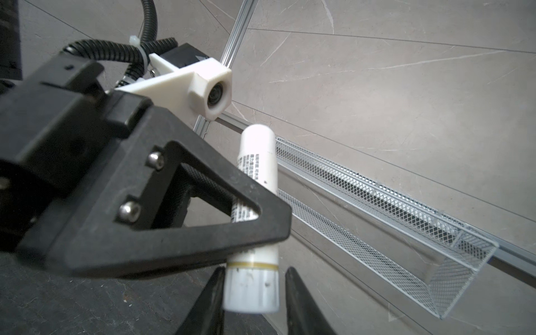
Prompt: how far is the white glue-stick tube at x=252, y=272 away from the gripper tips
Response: ~19mm

